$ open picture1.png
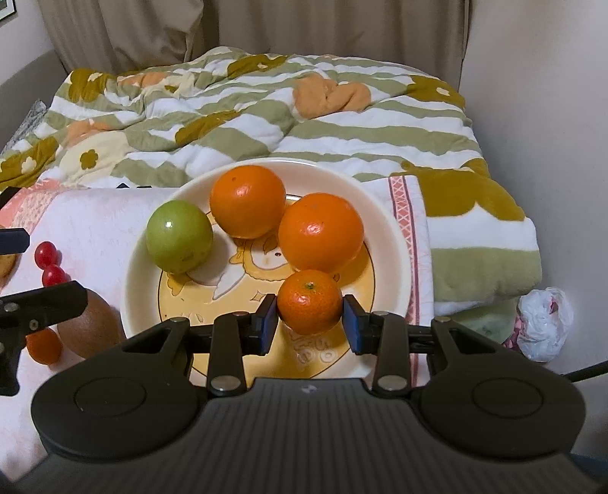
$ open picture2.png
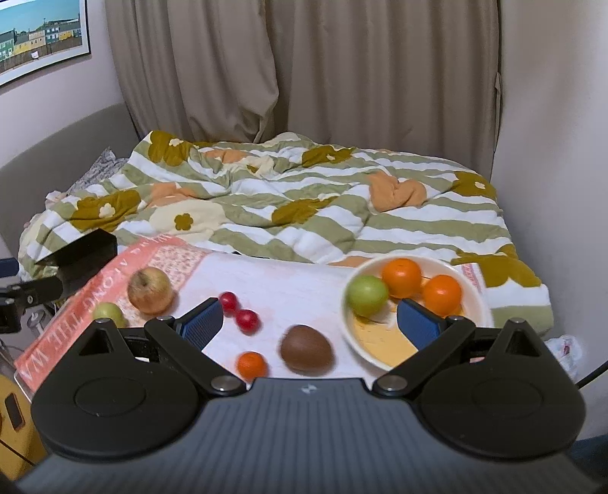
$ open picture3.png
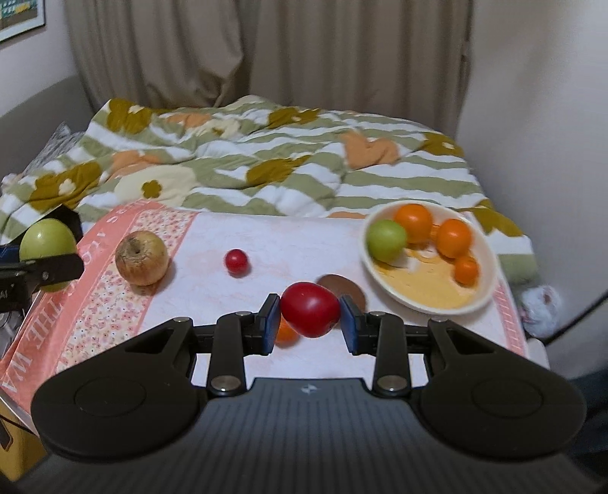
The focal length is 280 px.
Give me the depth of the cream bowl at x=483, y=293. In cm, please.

30.4

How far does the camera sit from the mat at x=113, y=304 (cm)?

30.2

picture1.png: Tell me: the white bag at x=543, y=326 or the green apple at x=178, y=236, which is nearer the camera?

green apple

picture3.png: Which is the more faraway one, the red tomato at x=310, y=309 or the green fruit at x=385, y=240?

green fruit

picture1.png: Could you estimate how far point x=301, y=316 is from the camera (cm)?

12.9

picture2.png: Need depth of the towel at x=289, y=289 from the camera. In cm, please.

41.5

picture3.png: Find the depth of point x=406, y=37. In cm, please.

107.5

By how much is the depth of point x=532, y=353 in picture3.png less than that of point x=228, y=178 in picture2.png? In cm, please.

84.0

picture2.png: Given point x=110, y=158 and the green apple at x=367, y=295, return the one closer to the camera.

green apple at x=367, y=295

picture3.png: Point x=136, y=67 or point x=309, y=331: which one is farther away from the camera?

point x=136, y=67

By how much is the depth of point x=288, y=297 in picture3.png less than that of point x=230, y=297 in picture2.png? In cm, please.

24.3

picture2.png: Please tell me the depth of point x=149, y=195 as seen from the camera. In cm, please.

100.2

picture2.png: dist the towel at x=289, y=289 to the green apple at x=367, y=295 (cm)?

12.7

